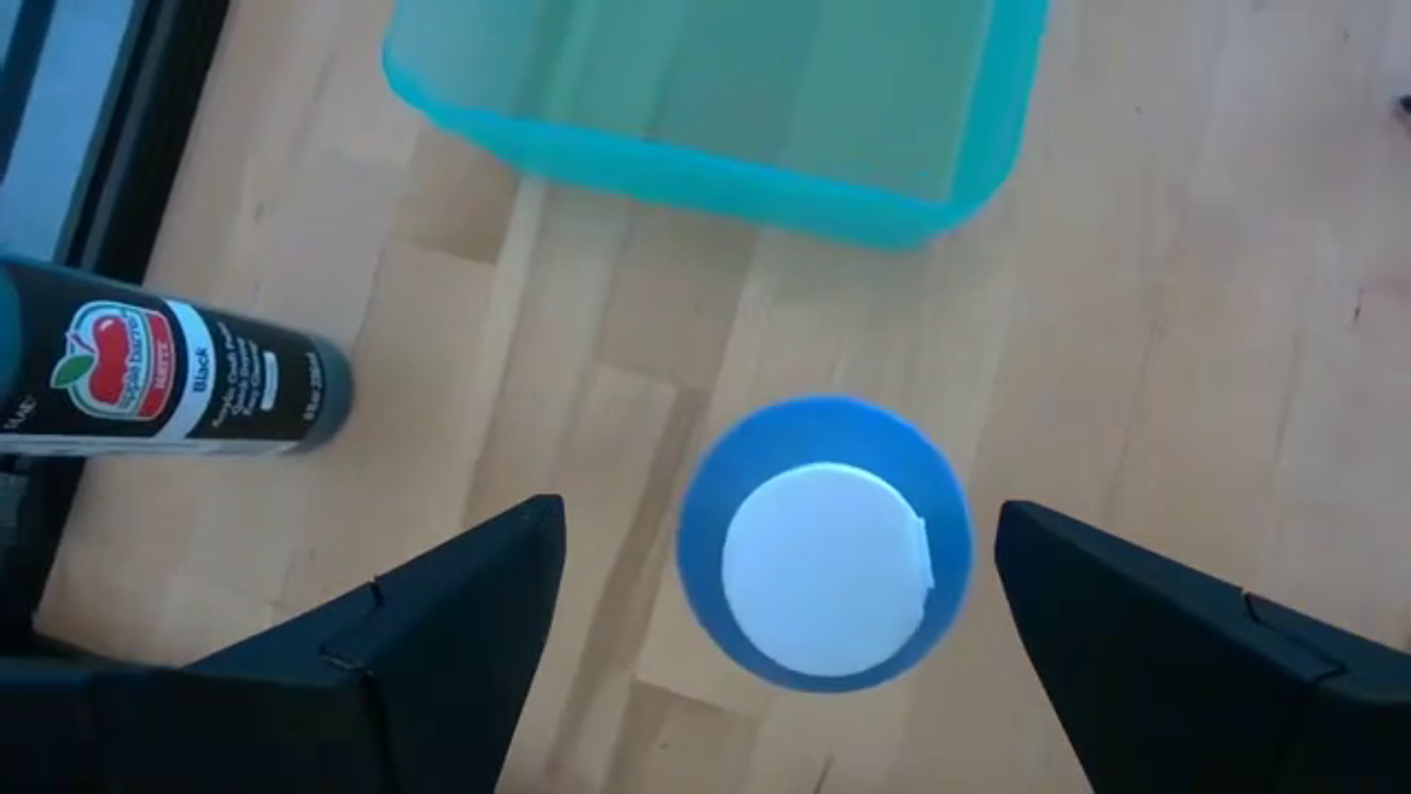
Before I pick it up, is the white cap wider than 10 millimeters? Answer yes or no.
yes

